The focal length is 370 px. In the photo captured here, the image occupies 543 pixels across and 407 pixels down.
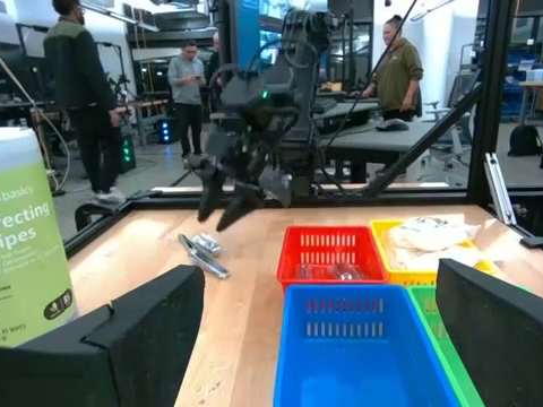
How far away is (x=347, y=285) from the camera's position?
37.3 centimetres

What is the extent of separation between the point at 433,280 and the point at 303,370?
16.9cm

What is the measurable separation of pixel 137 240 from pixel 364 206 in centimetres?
46.2

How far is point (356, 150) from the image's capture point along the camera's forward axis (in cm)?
120.4

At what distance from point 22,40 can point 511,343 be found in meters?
4.79

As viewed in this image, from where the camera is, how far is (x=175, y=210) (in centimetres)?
80.7

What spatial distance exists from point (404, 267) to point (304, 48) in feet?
1.27

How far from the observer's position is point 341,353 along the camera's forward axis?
0.36 m

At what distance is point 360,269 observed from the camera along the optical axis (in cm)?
52.7

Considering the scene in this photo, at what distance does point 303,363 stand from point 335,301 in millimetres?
68

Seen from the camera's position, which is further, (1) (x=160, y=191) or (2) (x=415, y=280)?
(1) (x=160, y=191)

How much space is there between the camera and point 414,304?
32.6 cm

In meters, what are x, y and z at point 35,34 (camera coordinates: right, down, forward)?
(-2.537, -1.821, 4.017)

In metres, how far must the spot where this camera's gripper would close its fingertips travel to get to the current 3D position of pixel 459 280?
0.04

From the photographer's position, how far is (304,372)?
343 millimetres

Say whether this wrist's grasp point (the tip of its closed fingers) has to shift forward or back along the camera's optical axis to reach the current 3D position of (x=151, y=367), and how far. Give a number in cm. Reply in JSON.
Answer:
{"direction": "back", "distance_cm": 3.5}

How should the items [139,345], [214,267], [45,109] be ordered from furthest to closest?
[45,109]
[214,267]
[139,345]

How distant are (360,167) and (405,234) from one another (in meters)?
0.91

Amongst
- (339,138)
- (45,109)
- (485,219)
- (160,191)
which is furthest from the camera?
(45,109)

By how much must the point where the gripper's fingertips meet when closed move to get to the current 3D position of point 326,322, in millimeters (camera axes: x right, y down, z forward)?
(44, 106, 274)

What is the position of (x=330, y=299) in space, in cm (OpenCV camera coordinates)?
(6.1, 9.9, 37.5)

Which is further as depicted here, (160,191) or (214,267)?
(160,191)

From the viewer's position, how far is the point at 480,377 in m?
0.08

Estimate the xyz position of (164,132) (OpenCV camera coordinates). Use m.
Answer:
(-1.404, -0.931, 4.885)

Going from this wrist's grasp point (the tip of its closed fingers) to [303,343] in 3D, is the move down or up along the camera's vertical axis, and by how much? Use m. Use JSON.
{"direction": "down", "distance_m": 0.127}

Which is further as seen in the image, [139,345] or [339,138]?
[339,138]

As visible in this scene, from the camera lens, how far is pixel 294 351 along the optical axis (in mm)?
341
